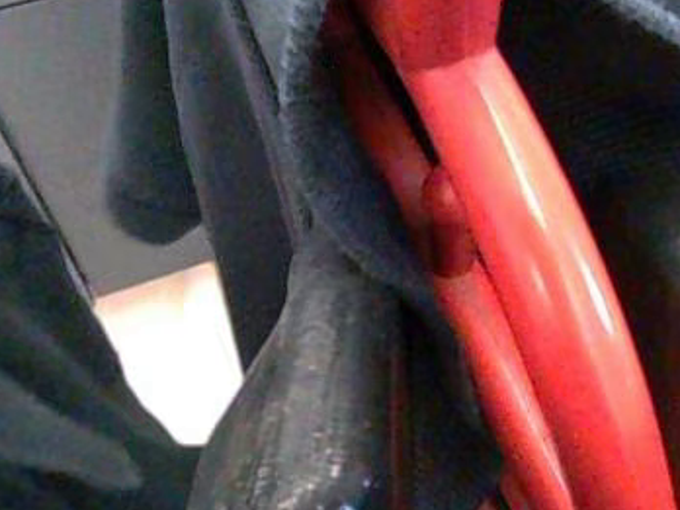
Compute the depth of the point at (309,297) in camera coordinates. about 7.1 cm
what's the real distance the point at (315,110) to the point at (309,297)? about 1.6 cm
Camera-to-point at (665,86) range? about 8.0 cm
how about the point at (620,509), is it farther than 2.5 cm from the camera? yes
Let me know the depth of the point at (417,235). about 7.2 cm
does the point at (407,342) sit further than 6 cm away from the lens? yes
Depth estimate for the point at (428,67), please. about 6.0 cm
